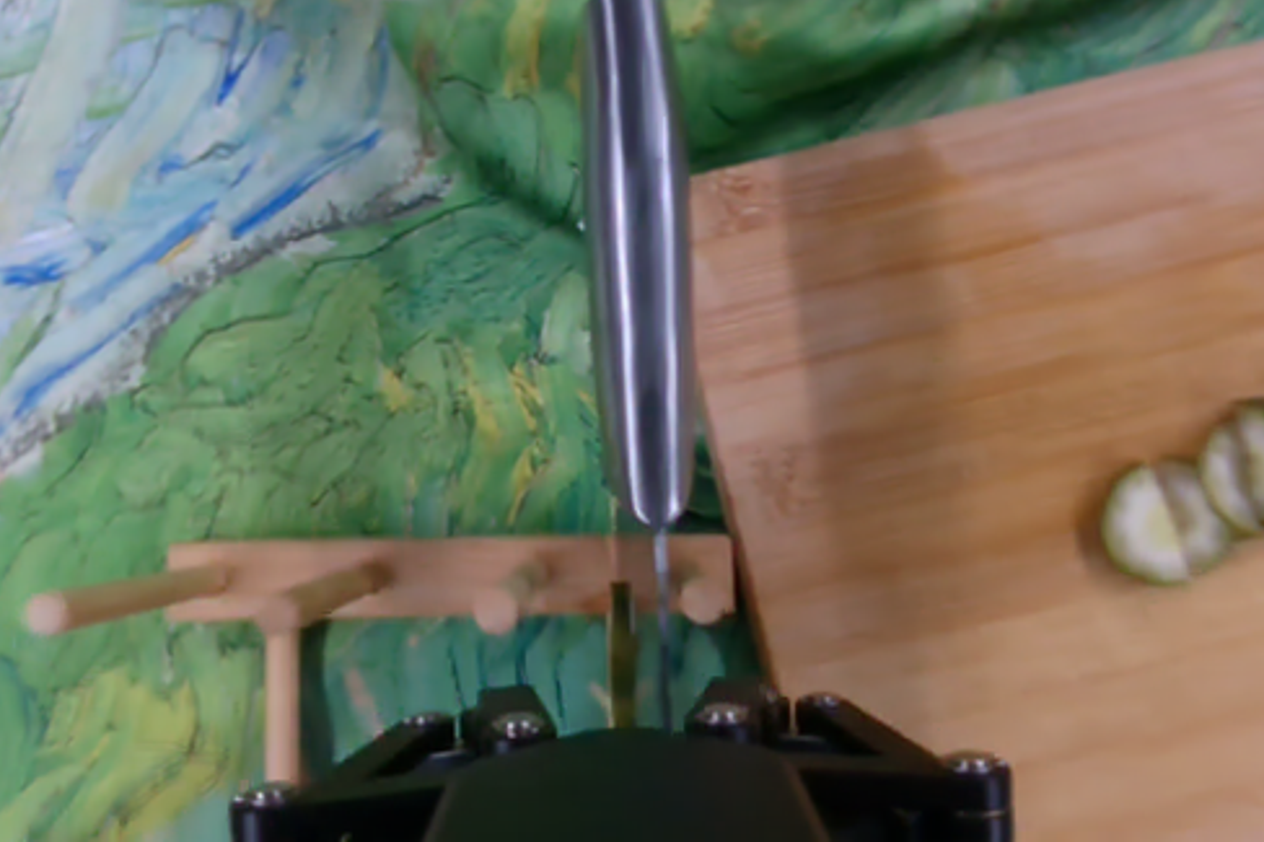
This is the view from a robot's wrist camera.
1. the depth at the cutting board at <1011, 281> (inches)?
12.7 inches
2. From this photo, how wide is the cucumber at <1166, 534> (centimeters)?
3.0 centimeters
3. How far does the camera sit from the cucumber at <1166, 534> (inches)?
12.3 inches
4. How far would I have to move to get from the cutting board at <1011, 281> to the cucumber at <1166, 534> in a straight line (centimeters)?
7.9 centimeters
